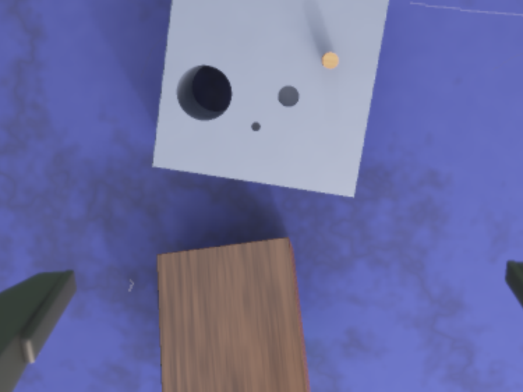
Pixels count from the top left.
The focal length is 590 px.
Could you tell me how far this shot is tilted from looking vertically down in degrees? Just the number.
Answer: 14
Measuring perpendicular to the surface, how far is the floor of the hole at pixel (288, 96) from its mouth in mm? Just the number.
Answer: 7
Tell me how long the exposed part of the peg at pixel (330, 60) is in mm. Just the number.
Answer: 12
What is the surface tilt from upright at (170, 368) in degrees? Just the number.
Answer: 60
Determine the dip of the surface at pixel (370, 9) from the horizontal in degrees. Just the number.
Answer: 0
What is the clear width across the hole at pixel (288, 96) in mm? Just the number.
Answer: 10
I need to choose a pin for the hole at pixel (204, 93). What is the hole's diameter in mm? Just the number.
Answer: 25
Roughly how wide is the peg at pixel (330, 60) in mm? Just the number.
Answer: 7
